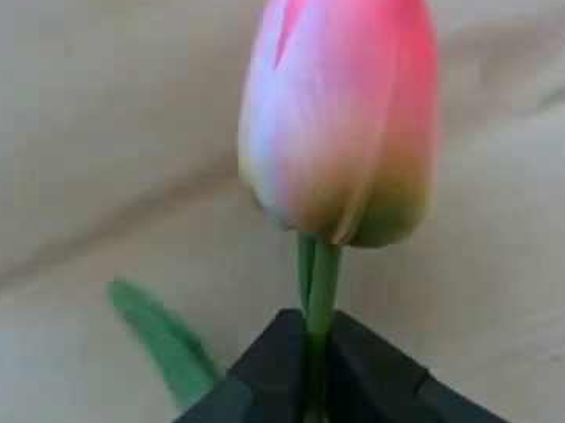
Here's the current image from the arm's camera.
The surface at (139, 31) appears at a camera distance of 10.6cm.
The pink tulip at pixel (341, 98) lies at roughly 7.7cm from the camera.
The picture puts the surface at (265, 106) at a depth of 8.1cm.
From the camera, the surface at (217, 370) is more distant than the surface at (243, 403) by 5.5cm.
The surface at (203, 255) lies at roughly 11.4cm from the camera.
The distance from the camera to the surface at (503, 280) is 12.2cm.
